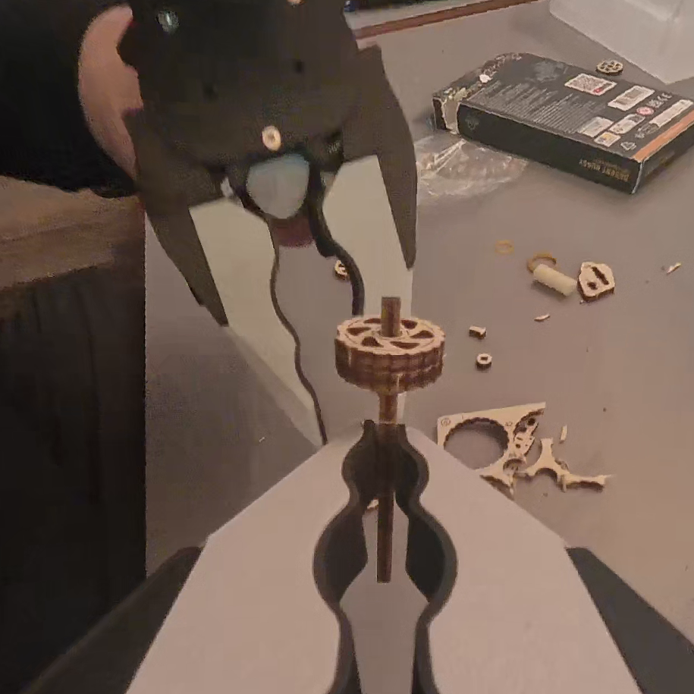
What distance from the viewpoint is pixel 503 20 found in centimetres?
68.9

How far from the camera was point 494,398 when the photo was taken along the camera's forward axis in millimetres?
325

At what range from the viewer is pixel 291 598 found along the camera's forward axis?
8.0 centimetres

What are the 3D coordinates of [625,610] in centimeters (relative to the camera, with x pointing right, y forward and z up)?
(3.8, 7.5, -3.6)

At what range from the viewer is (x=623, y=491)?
0.270m

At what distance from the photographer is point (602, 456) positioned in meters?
0.286

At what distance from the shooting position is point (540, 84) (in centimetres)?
51.9

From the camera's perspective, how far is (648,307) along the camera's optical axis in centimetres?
35.8

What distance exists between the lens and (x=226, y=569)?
0.282 feet

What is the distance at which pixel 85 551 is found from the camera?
0.279 meters

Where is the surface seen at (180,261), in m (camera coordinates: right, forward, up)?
(-0.058, 0.234, 0.027)
